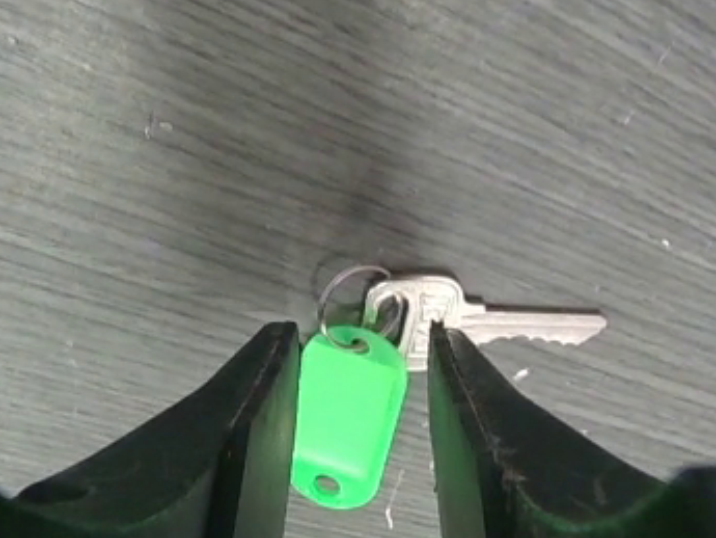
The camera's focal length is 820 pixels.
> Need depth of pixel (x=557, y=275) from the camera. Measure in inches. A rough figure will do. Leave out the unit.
7
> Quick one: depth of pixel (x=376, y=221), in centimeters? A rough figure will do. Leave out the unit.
15
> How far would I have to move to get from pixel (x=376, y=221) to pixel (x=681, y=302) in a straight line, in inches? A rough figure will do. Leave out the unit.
3
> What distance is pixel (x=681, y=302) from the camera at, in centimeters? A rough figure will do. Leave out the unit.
17
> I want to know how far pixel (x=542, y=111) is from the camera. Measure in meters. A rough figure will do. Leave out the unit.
0.14
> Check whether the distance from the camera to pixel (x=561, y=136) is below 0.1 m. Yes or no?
no
